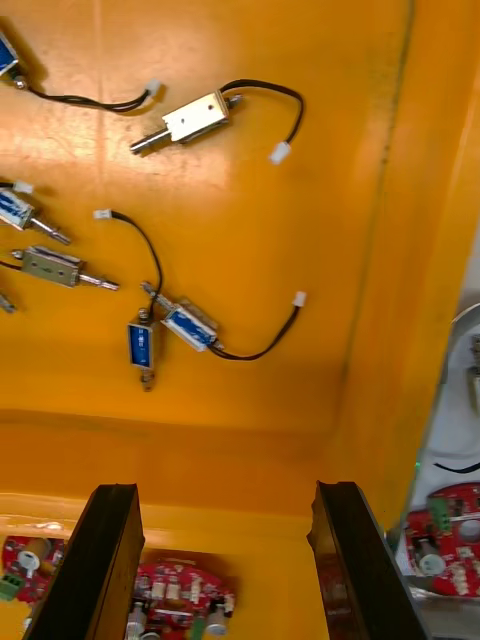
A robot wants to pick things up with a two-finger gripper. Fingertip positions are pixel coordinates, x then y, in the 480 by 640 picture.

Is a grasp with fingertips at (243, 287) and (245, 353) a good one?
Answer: No

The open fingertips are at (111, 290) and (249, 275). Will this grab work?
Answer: No

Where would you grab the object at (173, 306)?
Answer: [[106, 333], [240, 324]]

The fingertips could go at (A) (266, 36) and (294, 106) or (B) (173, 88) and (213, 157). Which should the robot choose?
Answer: B

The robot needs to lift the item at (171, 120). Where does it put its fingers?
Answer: [[192, 77], [222, 150]]

